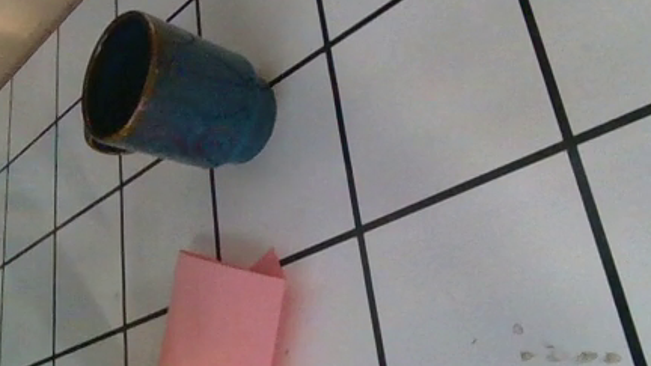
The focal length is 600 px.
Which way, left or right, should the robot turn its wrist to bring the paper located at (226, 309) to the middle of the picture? left
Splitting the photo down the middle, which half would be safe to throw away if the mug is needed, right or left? right
